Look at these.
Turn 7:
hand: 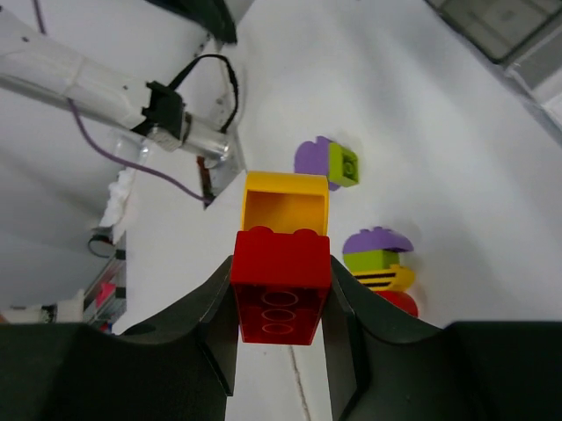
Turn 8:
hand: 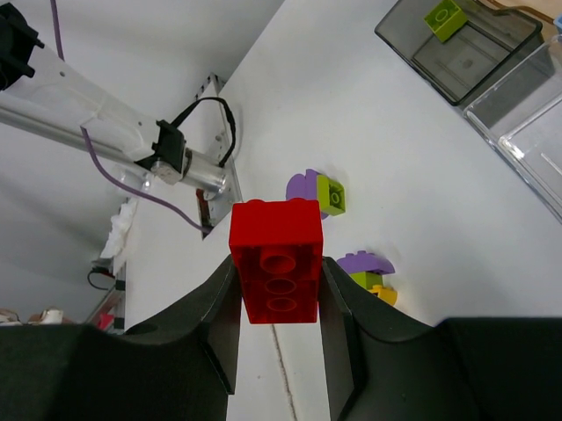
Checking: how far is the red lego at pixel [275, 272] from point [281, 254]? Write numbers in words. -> One centimetre
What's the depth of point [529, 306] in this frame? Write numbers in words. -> Twenty-six centimetres
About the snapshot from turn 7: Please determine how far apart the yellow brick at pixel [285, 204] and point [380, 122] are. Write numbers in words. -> Thirty centimetres
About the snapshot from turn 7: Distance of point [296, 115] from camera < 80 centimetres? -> Yep
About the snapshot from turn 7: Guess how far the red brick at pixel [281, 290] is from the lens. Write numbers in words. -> Eleven centimetres
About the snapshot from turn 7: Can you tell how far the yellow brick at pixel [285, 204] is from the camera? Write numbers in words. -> Thirteen centimetres
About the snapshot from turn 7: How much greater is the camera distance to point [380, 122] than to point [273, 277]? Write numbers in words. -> Twenty-nine centimetres
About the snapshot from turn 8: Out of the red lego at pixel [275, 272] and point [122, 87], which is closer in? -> The red lego at pixel [275, 272]
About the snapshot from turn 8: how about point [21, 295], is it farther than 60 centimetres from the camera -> Yep
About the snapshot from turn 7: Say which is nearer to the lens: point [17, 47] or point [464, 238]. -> Point [464, 238]
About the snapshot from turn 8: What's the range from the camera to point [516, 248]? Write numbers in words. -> Twenty-eight centimetres
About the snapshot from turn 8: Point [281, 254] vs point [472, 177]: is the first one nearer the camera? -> Yep
